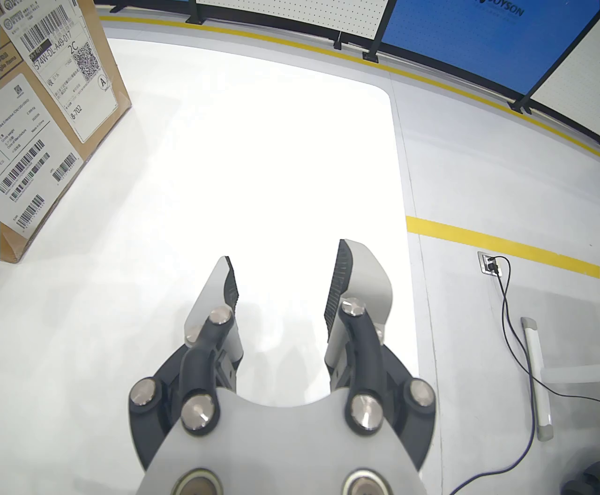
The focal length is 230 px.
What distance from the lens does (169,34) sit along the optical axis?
1591 millimetres

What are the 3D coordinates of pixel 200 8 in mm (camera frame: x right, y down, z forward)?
(-775, -1993, 1695)

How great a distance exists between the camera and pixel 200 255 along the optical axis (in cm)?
20.8

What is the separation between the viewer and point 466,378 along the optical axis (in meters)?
0.760

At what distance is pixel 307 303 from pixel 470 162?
1.779m

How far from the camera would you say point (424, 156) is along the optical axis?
4.416ft

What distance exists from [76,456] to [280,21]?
2.555 meters

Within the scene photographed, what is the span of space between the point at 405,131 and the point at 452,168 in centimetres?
37.7

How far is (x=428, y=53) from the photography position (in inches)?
68.74

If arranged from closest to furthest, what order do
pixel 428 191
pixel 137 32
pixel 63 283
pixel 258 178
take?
pixel 63 283
pixel 258 178
pixel 428 191
pixel 137 32

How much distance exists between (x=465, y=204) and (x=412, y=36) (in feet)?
5.043

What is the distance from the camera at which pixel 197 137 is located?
0.883ft

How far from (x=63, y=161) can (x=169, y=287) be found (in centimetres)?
16.6

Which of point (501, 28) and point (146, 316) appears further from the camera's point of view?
point (501, 28)

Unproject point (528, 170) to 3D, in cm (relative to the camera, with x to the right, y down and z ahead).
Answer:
(170.4, -56.8, 151.0)

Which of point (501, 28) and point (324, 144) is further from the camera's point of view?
point (501, 28)

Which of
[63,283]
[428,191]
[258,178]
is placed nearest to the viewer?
[63,283]

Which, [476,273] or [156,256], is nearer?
[156,256]

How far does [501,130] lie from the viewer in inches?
66.66

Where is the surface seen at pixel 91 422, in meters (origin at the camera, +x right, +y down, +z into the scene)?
(-0.142, 0.122, 0.147)

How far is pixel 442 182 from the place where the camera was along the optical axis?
4.161 feet

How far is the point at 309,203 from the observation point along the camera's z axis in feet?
0.820

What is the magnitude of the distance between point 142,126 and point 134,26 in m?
2.363
